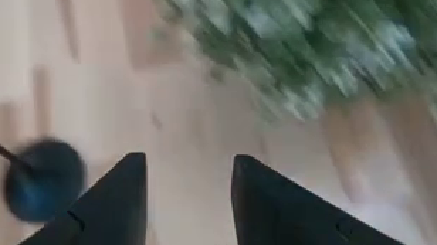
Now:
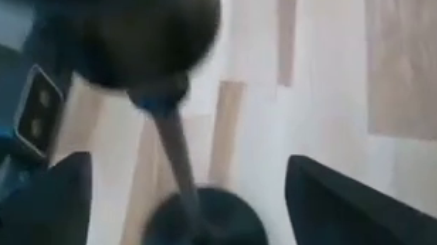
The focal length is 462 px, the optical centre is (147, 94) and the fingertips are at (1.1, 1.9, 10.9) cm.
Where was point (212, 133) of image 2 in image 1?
[34, 107]
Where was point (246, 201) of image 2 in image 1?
[64, 142]
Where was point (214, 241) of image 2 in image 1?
[47, 172]
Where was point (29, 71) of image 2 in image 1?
out of view
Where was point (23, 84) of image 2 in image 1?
out of view
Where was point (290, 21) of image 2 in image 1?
[70, 14]
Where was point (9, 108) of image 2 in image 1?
out of view
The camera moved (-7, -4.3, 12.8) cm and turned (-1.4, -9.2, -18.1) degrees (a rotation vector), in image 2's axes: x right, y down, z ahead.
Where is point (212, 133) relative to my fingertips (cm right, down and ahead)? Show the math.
Match in image 1: (34, 107)
Lens distortion: small
With the camera's turn undone = (34, 107) rotated by (1.4, 9.2, 18.1) degrees = (112, 72)
Shift in x = 112 - 212 = -100 px
Pixels from centre = 112 - 147 = -35 px
Depth = (focal length · move right - pixels from centre · move ahead) / shift = (462 · (-7) - (-35) · 12.8) / (-100) = (-3234 - (-448)) / (-100) = -2786 / (-100) = 27.9 cm
Right of the camera = (x - centre x) · depth / focal length = (212 - 147) · 27.9 / 462 = 3.9 cm
Down from the camera = (y - centre y) · depth / focal length = (133 - 94) · 27.9 / 462 = 2.4 cm
From the fingertips = (right, down, depth) - fingertips = (3.9, 2.4, 27.9) - (1.1, 1.9, 10.9) = (2.8, 0.5, 17.0) cm
Between the fingers? no
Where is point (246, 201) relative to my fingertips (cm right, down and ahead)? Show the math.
Match in image 1: (64, 142)
Lens distortion: small
With the camera's turn undone = (64, 142) rotated by (1.4, 9.2, 18.1) degrees = (129, 114)
Shift in x = 129 - 246 = -117 px
Pixels from centre = 129 - 147 = -18 px
Depth = (focal length · move right - pixels from centre · move ahead) / shift = (462 · (-7) - (-18) · 12.8) / (-117) = (-3234 - (-230.4)) / (-117) = -3003.6 / (-117) = 25.7 cm
Right of the camera = (x - centre x) · depth / focal length = (246 - 147) · 25.7 / 462 = 5.5 cm
Down from the camera = (y - centre y) · depth / focal length = (201 - 94) · 25.7 / 462 = 6.0 cm
From the fingertips = (right, down, depth) - fingertips = (5.5, 6.0, 25.7) - (1.1, 1.9, 10.9) = (4.4, 4.1, 14.8) cm
Between the fingers? no
